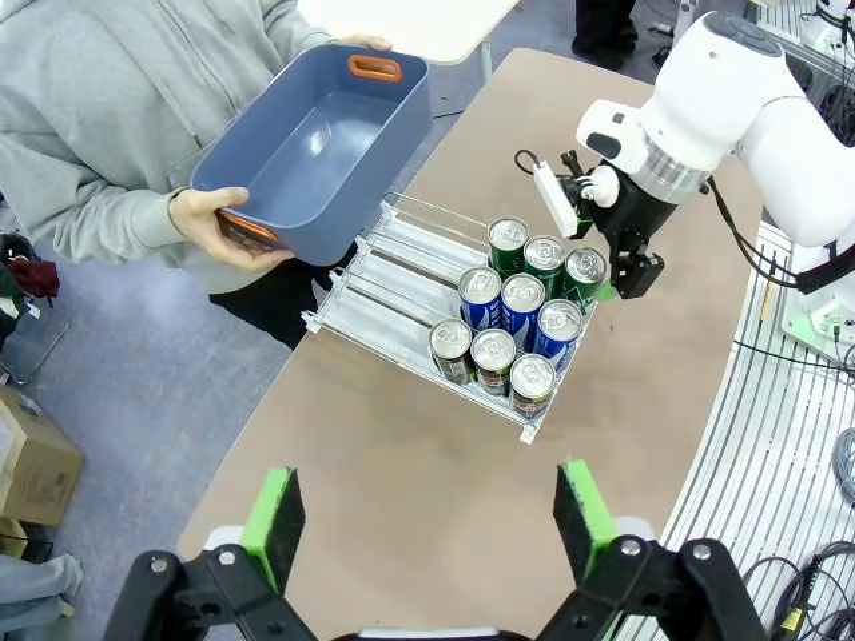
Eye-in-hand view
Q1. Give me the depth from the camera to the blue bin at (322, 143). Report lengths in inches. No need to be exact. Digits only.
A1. 24

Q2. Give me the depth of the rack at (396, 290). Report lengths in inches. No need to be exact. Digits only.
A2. 29

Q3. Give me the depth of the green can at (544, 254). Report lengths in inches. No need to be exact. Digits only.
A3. 22

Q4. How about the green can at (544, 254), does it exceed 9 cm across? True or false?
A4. false

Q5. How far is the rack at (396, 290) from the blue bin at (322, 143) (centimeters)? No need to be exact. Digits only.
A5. 25

